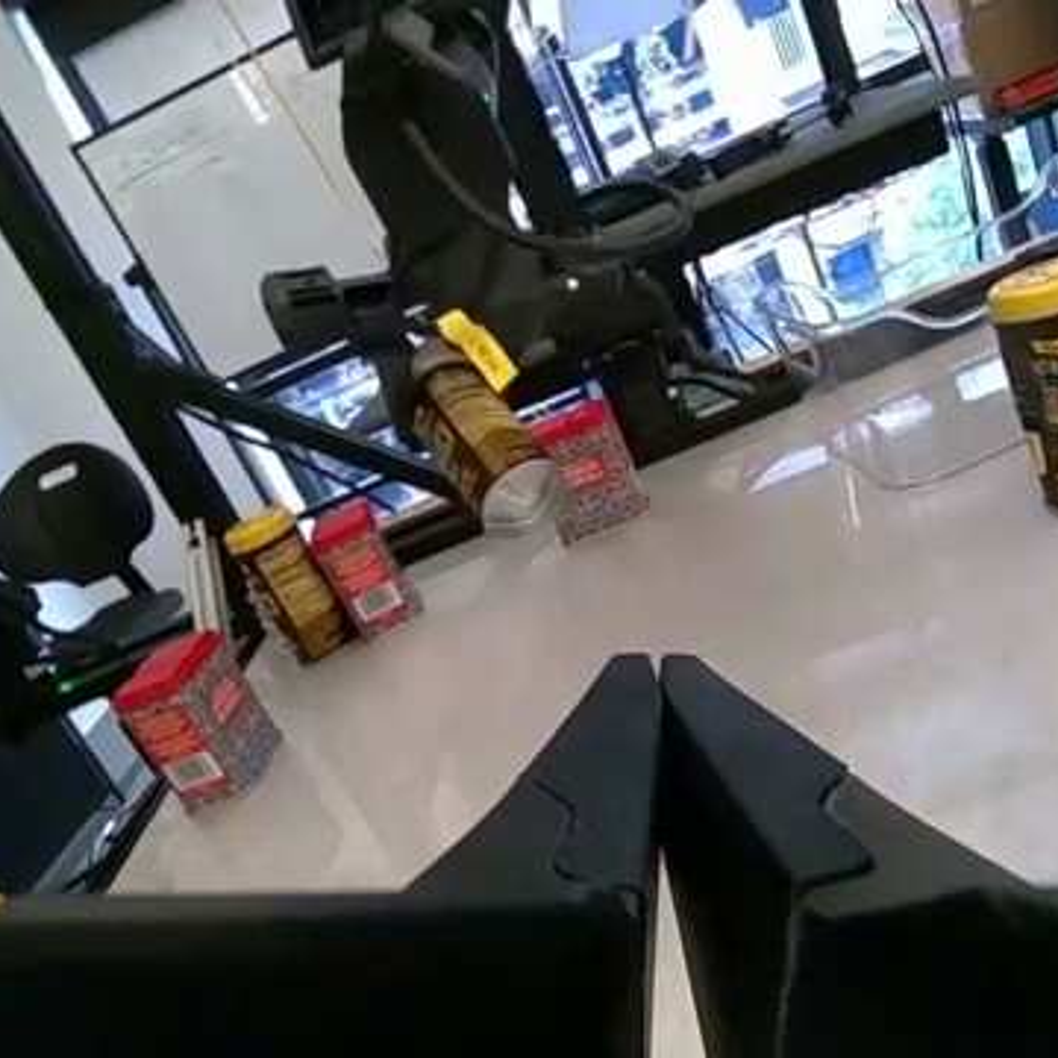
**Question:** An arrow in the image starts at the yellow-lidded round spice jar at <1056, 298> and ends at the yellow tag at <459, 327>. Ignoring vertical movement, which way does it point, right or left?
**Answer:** left

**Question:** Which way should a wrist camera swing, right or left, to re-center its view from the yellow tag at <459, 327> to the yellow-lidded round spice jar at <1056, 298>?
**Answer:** right

